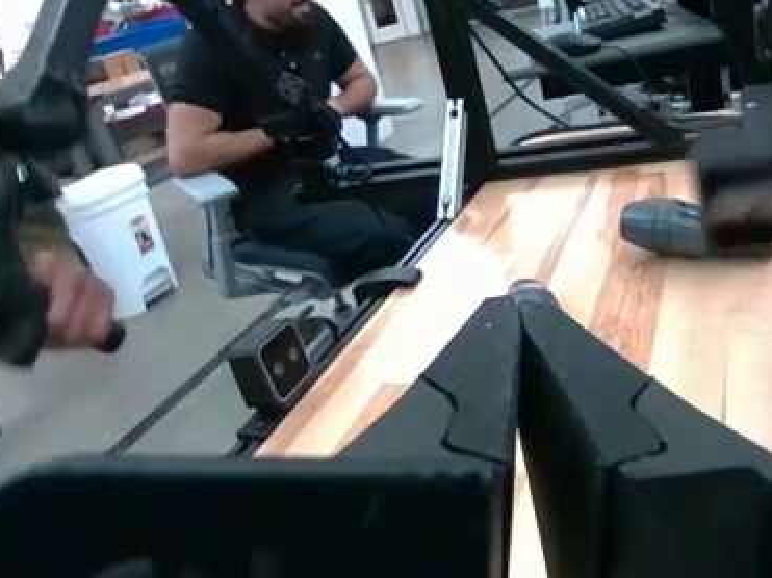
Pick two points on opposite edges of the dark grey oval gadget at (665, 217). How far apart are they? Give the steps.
Actual size ≈ 4.3 cm
Opposite edges: (665, 198), (665, 254)
Size in pixels = 254 - 198 = 56 px
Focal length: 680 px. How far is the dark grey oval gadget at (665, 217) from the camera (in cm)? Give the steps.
Distance from the camera = focal length × actual size / size in pixels = 680 × 4.3 / 56 = 52.2 cm
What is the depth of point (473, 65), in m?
0.767
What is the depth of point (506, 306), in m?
0.098
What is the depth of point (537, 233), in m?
0.636
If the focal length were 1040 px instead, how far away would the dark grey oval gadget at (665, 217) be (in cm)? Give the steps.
Distance from the camera = focal length × actual size / size in pixels = 1040 × 4.3 / 56 = 79.9 cm
